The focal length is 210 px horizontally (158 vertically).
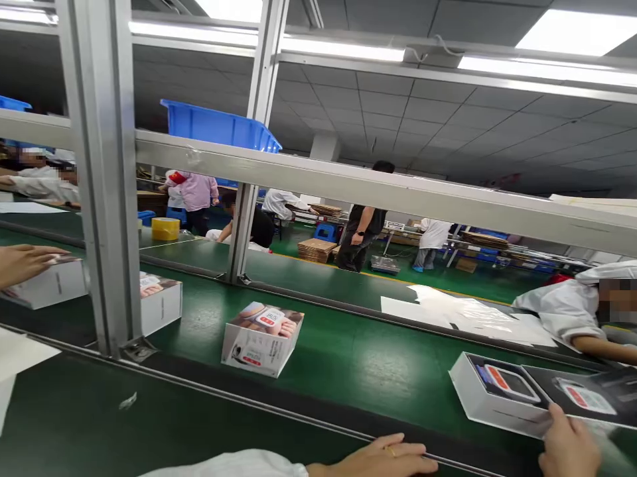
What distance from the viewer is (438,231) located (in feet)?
10.388

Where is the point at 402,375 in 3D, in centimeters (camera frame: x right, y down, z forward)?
(19.0, 40.8, 44.3)

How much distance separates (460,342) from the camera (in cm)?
57.8

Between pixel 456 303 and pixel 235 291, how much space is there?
2.844ft

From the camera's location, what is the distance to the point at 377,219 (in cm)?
170.1

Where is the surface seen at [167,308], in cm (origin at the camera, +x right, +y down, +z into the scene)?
(-34.4, 21.6, 52.5)

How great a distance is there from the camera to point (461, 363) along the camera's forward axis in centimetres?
43.0

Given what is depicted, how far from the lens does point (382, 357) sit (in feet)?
1.598

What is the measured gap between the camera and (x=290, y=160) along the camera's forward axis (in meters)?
0.269

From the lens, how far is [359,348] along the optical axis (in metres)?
0.511

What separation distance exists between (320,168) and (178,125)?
9.33 inches

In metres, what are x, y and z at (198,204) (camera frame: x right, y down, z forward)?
(-1.631, -0.625, 3.125)

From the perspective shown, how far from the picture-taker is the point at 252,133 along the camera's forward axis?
33.1cm

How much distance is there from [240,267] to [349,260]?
1.211 meters

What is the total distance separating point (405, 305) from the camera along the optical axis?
74.8cm

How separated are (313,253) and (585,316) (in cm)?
271.7
